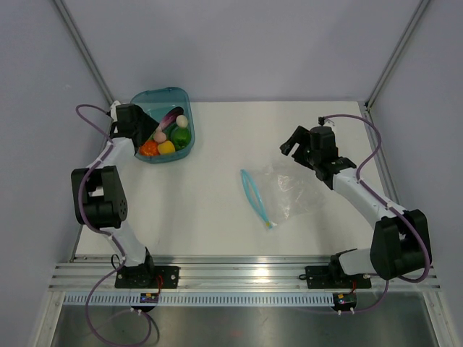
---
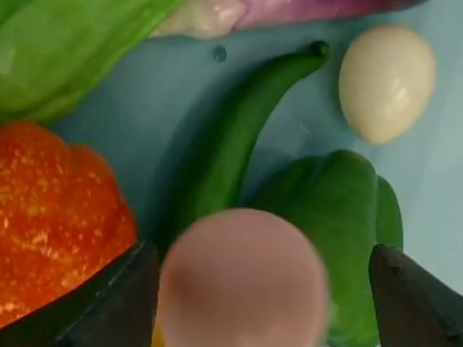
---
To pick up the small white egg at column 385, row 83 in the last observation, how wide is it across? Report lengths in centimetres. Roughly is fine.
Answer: 5 cm
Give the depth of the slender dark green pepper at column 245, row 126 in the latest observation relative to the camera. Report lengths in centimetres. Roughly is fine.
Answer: 26 cm
